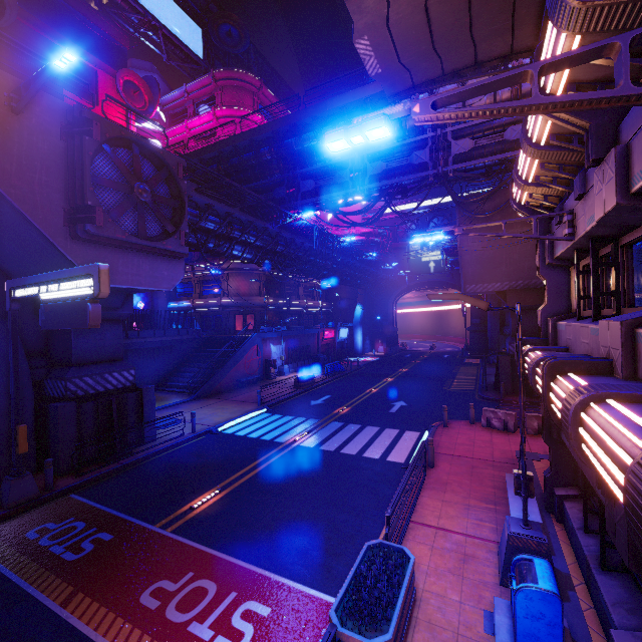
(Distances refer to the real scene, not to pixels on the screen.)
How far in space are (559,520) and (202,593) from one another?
357 inches

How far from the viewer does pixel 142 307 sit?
112 ft

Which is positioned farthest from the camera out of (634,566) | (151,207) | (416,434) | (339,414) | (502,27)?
(339,414)

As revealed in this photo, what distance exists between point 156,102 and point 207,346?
2788 centimetres

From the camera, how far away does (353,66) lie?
232ft

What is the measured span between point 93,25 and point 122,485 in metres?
43.3

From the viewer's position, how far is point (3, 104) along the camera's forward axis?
9445 mm

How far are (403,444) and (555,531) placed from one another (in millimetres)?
6875

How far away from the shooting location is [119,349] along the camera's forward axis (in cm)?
1516

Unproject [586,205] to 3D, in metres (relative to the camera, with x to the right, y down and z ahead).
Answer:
(4.76, -2.08, 5.76)

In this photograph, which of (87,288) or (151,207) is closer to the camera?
(87,288)

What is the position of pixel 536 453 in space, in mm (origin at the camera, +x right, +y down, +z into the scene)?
(8567, 5292, 12781)

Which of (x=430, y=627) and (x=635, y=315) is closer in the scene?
(x=635, y=315)

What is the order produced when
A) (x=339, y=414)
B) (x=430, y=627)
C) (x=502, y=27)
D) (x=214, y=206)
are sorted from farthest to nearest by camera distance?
(x=339, y=414) > (x=214, y=206) > (x=502, y=27) > (x=430, y=627)

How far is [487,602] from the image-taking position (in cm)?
626

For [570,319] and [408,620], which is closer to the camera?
[408,620]

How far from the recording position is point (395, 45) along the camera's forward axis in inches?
327

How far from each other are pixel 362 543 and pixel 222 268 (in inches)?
1425

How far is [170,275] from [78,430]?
725 centimetres

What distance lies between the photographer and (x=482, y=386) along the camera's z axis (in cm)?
2550

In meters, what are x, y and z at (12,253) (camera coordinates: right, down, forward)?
(-11.38, -2.50, 11.84)

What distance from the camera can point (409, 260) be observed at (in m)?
53.7

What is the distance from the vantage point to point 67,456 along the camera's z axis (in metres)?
12.4
